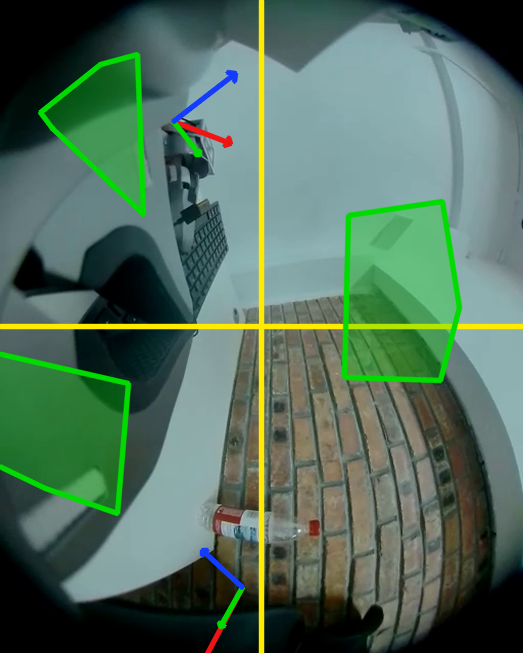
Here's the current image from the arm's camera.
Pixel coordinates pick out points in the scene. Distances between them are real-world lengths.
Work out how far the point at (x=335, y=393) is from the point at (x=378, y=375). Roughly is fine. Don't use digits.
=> Sixteen centimetres
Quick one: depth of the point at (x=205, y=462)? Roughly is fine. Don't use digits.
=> Twenty-seven centimetres
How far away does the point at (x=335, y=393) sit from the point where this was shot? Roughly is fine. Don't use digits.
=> Forty-two centimetres
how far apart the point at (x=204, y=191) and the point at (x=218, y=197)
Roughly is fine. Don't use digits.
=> Eight centimetres
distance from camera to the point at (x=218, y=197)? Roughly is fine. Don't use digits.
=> Sixty-four centimetres
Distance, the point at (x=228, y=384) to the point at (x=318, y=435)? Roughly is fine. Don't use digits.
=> Thirty centimetres
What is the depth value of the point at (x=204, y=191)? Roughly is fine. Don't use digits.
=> Sixty-two centimetres
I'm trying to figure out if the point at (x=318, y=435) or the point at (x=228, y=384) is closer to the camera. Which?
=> The point at (x=318, y=435)
